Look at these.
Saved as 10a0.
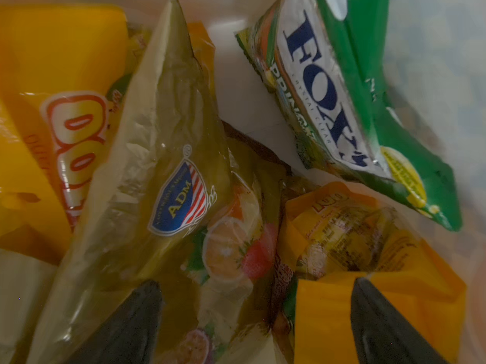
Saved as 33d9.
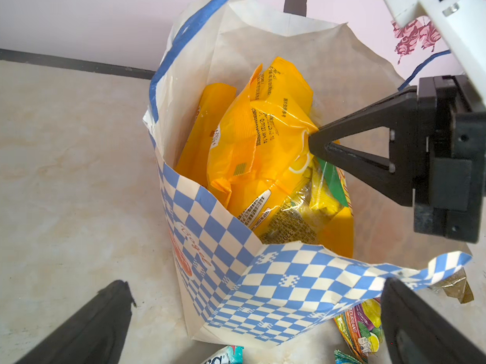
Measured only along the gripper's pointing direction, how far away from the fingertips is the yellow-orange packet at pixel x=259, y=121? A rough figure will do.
12cm
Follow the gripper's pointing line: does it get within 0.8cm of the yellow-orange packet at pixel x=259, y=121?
Nope
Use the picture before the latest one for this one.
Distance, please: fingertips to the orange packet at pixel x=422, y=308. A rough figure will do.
7cm
